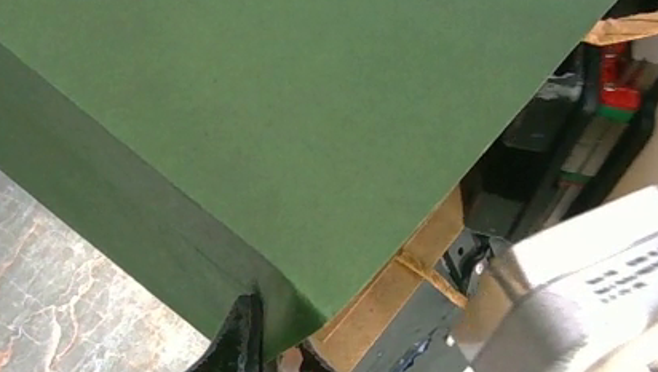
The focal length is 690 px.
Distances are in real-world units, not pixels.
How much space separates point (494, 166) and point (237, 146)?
0.105 m

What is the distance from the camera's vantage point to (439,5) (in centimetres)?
11.1

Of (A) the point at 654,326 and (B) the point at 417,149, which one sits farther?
(A) the point at 654,326

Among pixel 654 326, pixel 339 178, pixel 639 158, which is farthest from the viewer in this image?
pixel 639 158

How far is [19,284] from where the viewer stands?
0.317 meters

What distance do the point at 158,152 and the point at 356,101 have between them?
0.030m

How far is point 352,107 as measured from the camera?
0.103 metres

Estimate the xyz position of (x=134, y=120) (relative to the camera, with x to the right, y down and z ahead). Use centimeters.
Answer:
(-2.8, -0.9, 9.7)

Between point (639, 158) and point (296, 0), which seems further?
point (639, 158)

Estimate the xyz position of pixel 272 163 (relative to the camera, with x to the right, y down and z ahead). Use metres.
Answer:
(-0.008, -0.003, 0.097)

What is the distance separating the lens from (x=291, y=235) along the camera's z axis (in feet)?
0.305

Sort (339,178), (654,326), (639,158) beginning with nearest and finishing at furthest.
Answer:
(339,178), (654,326), (639,158)

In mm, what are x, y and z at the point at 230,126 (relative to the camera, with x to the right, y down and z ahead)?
(-14, -8, 98)

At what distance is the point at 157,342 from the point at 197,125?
293mm

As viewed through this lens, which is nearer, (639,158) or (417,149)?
(417,149)

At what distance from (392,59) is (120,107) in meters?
0.041

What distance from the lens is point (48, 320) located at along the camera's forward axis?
0.327 m

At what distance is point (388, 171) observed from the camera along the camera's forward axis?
0.324ft

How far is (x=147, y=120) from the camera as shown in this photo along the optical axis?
9.7 cm

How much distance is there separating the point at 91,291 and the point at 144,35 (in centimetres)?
26.6

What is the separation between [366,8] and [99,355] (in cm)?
29.0

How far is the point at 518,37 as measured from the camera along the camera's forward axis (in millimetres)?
111

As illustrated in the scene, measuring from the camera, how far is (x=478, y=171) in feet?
0.620
